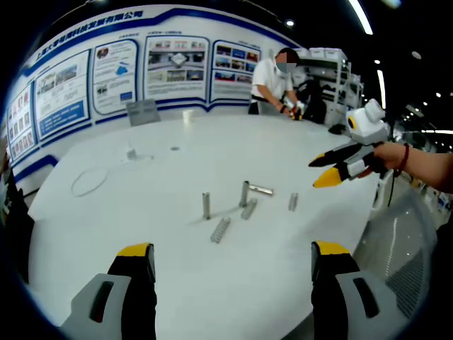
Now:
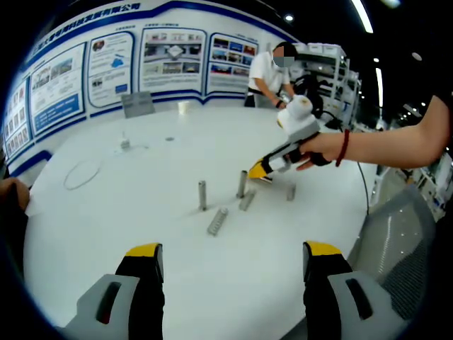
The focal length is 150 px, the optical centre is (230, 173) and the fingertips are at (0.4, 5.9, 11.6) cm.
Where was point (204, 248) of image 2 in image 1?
[206, 256]
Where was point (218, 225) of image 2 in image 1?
[221, 233]
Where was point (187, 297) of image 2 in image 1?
[189, 300]
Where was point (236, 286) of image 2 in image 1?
[238, 290]
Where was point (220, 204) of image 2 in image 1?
[223, 213]
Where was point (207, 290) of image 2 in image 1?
[208, 293]
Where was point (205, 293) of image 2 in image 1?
[206, 297]
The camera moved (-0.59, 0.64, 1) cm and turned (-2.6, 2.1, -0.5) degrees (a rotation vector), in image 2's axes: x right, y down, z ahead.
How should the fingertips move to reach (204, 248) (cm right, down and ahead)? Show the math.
In image 1: (206, 256)
Lens distortion: too large to triangulate
Depth by eye ≈ 19.5 cm
Right of the camera ≈ -3.8 cm
Down from the camera ≈ 10.9 cm
Offset = (right, down, depth) - fingertips = (-3.8, 10.9, 19.5) - (0.4, 5.9, 11.6) = (-4.2, 5.0, 7.9) cm
Is that point where the fingertips would close? no
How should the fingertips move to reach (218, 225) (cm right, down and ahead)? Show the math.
In image 1: (221, 233)
Lens distortion: small
Without the rotation = (221, 233) rotated by (2.6, -2.1, 0.5) degrees = (215, 225)
Disparity in x = 215 - 218 = -3 px, too small to triangulate
Depth by eye ≈ 23.0 cm
Right of the camera ≈ -1.9 cm
Down from the camera ≈ 8.3 cm
Offset = (right, down, depth) - fingertips = (-1.9, 8.3, 23.0) - (0.4, 5.9, 11.6) = (-2.3, 2.4, 11.4) cm
Is that point where the fingertips would close? no
